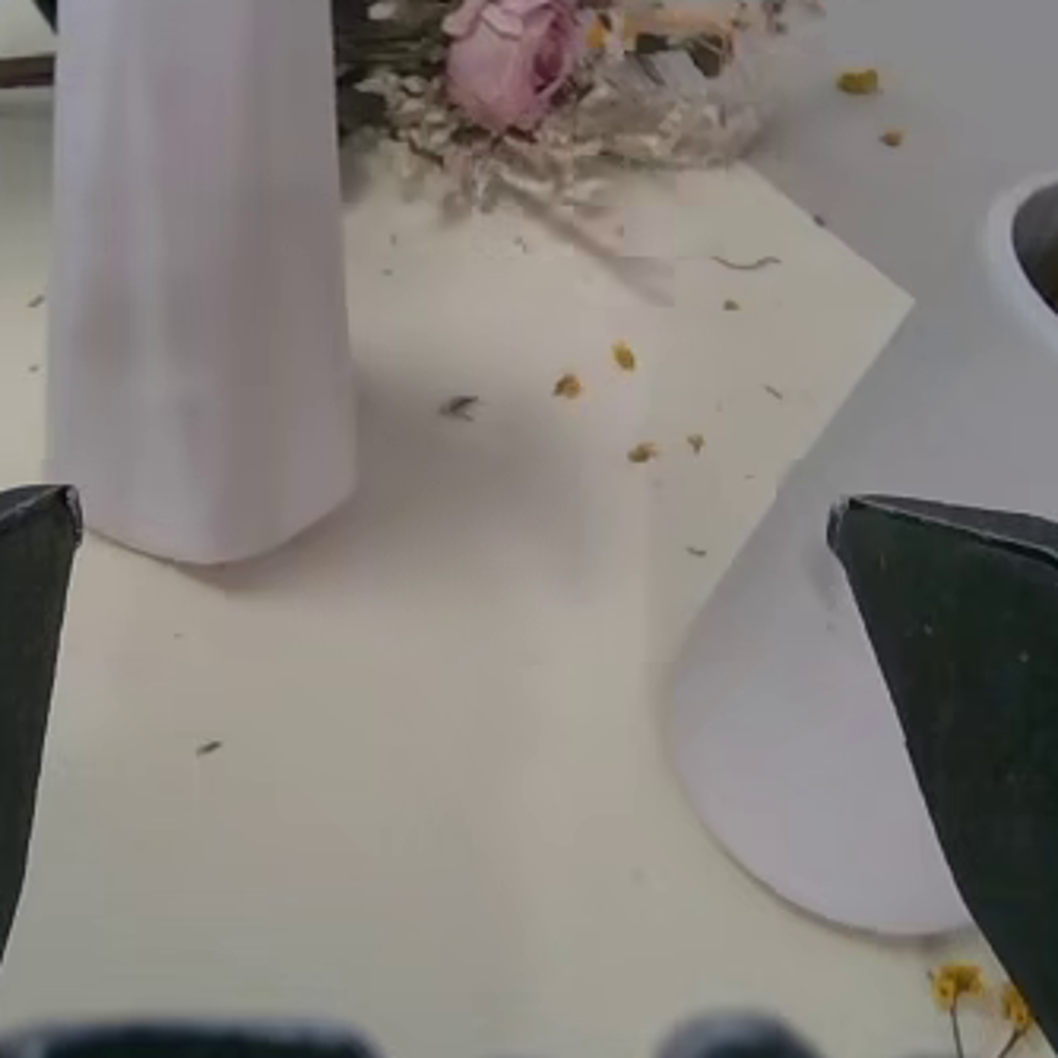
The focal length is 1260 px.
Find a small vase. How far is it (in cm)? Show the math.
Position in the image: (197, 321)
Edge pixels: (55, 212), (340, 212)
Size in the image = 340 - 55 = 285 px
True size ≈ 5.6 cm
Depth = focal length × true size / size in the image = 1260 × 5.6 / 285 = 24.8 cm
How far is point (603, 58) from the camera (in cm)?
45.1
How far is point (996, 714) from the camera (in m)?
0.081
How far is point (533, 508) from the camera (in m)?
0.324
